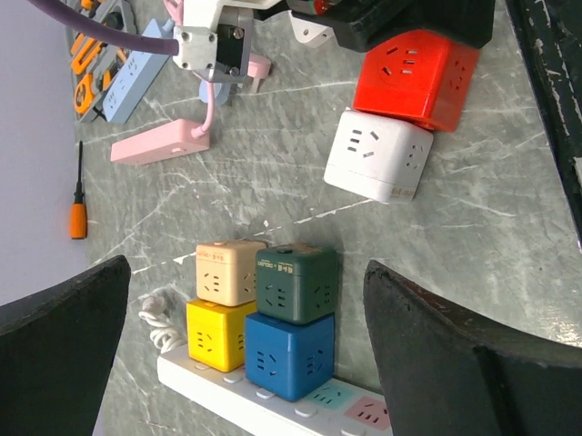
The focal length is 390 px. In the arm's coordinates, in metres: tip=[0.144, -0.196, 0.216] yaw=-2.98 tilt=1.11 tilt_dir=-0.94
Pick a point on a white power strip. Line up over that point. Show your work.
White power strip: pixel (342, 411)
Where the gripper would land: (439, 252)
Gap right in the picture: about -0.059 m
Gap up in the picture: about -0.124 m
Picture right, in the arm's axes = (cos(yaw), sin(yaw)) = (cos(-2.98), sin(-2.98)) = (-0.987, -0.161)
Picture up, in the arm's axes = (-sin(yaw), cos(yaw)) = (0.161, -0.987)
Move = gap right * picture right + gap up * picture up = -0.059 * (-0.987, -0.161) + (-0.124) * (0.161, -0.987) = (0.038, 0.132) m
New position = tip + move = (0.144, -0.196) + (0.038, 0.132) = (0.182, -0.064) m
Length of the move = sqrt(0.038^2 + 0.132^2) = 0.137 m
Lined up to begin with (within 0.02 m)? 0.137 >= 0.02, so no
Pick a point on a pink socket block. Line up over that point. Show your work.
Pink socket block: pixel (165, 143)
Where the gripper would land: (439, 252)
Gap right in the picture: about -0.281 m
Gap up in the picture: about 0.118 m
Picture right, in the arm's axes = (cos(yaw), sin(yaw)) = (cos(-2.98), sin(-2.98)) = (-0.987, -0.161)
Picture up, in the arm's axes = (-sin(yaw), cos(yaw)) = (0.161, -0.987)
Move = gap right * picture right + gap up * picture up = -0.281 * (-0.987, -0.161) + 0.118 * (0.161, -0.987) = (0.296, -0.071) m
New position = tip + move = (0.144, -0.196) + (0.296, -0.071) = (0.440, -0.267) m
Length of the move = sqrt(0.296^2 + (-0.071)^2) = 0.304 m
Lined up to begin with (within 0.02 m)? 0.304 >= 0.02, so no
